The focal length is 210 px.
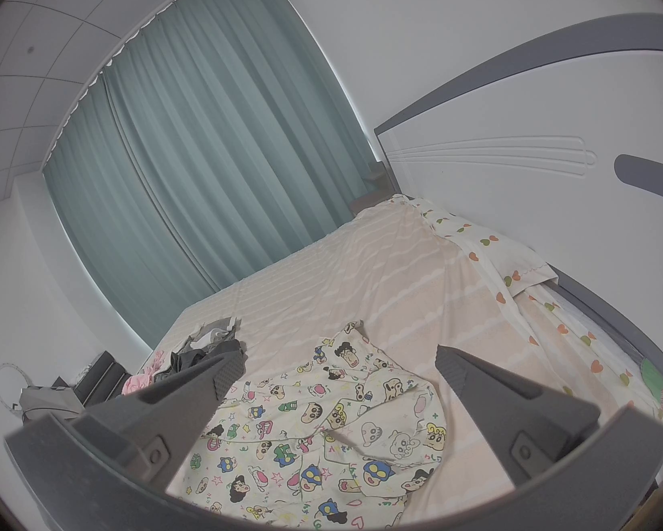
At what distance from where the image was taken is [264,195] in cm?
146.6

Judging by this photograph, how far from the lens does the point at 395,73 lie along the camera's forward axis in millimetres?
528

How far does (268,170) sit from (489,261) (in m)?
1.455

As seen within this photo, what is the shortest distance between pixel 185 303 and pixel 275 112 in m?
1.895

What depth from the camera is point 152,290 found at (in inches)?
67.03

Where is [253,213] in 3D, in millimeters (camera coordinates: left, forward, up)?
(602, 1514, 397)

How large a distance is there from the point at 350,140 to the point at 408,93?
93.1cm

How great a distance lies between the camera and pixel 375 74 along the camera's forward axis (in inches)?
26.23

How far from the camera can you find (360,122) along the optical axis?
51.22 inches

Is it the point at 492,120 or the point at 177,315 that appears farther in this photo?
the point at 177,315

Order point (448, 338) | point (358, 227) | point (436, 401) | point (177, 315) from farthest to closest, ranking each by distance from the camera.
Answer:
1. point (177, 315)
2. point (358, 227)
3. point (448, 338)
4. point (436, 401)

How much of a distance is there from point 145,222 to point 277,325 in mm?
1693

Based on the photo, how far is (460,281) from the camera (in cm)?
37.7

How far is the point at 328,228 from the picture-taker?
1.644m

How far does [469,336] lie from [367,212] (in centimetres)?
102.6

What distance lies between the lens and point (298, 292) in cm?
89.7

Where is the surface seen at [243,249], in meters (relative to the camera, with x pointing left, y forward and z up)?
(0.722, 1.637, 0.122)

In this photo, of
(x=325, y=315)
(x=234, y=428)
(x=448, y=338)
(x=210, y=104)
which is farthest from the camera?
(x=210, y=104)

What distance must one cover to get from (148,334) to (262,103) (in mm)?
2705

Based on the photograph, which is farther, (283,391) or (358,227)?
(358,227)

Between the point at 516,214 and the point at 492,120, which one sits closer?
the point at 492,120

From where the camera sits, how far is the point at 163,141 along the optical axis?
1.182 meters

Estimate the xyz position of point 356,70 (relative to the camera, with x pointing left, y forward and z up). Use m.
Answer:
(-0.130, 0.806, 1.003)
